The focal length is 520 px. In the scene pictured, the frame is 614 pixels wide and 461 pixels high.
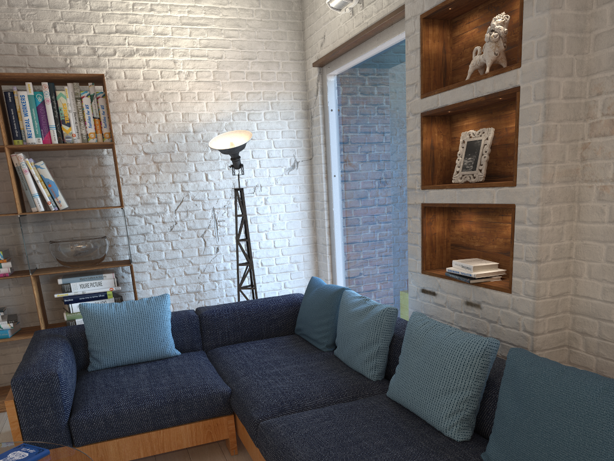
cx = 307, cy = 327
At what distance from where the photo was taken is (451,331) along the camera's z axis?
2.10m

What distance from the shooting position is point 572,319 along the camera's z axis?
2.15 m

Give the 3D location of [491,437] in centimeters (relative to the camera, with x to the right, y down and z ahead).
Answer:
(63, 38, 179)

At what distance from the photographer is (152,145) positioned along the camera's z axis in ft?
13.1

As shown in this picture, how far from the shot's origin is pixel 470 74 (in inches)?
92.0

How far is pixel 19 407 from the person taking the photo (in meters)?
2.39

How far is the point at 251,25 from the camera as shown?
406cm

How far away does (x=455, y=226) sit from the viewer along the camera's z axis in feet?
9.11

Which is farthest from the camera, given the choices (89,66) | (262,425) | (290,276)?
(290,276)

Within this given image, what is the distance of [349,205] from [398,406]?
2253 mm

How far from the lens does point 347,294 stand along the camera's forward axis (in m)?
3.00

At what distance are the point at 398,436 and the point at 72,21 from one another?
3.62m

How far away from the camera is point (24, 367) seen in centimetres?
250

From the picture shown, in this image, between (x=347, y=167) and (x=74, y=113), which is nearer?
(x=74, y=113)

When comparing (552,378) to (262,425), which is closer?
(552,378)

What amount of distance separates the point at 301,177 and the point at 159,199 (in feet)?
3.94

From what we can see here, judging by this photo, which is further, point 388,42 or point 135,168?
point 135,168

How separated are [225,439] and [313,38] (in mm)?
3138

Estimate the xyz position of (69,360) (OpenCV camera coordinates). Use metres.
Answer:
(-1.27, 0.17, 2.81)

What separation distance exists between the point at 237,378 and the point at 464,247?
1391 millimetres

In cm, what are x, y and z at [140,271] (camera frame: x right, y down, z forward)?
(-133, -45, 417)

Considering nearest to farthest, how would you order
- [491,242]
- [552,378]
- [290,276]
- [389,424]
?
1. [552,378]
2. [389,424]
3. [491,242]
4. [290,276]

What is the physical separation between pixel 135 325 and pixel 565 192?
92.6 inches
